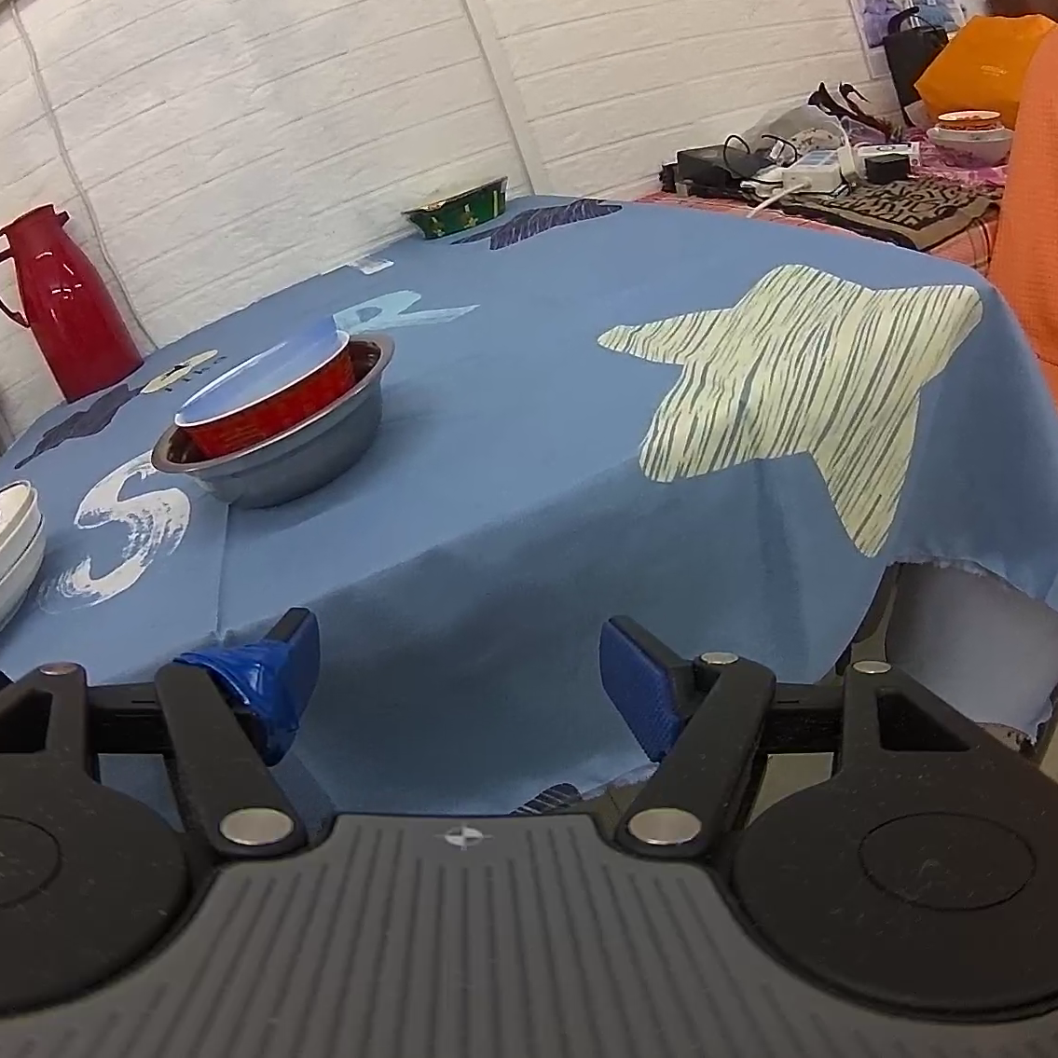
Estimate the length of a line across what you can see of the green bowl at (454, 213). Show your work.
Actual span ≈ 13.0 cm
Edges: (418, 227), (504, 196)
Apparent span = sqrt((504 - 418)^2 + (227 - 196)^2) = 91 px
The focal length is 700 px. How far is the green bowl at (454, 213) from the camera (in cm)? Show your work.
Depth = focal length * actual span / apparent span = 700 * 13.0 / 91 = 100.0 cm
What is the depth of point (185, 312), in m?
1.024
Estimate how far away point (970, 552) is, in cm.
36.2
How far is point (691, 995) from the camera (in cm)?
3.4
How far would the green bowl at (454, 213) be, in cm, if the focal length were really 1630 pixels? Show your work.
Depth = focal length * actual span / apparent span = 1630 * 13.0 / 91 = 232.9 cm
